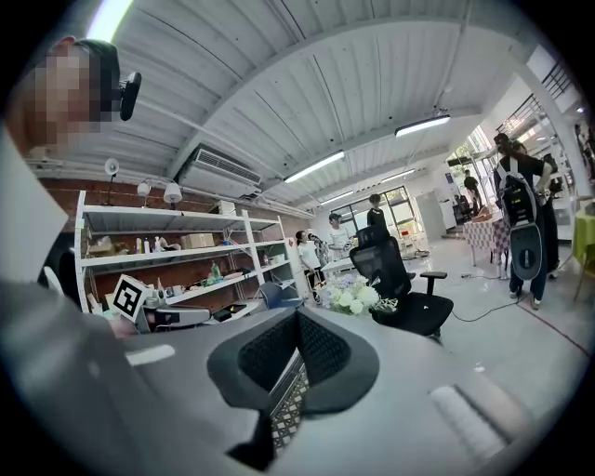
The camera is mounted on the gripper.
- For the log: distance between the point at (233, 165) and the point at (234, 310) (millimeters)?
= 2076
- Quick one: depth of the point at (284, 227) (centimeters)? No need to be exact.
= 438
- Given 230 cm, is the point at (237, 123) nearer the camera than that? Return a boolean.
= True
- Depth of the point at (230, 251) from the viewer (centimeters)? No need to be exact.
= 212
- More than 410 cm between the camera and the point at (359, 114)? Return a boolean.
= False
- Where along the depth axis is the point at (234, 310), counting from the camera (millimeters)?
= 1572
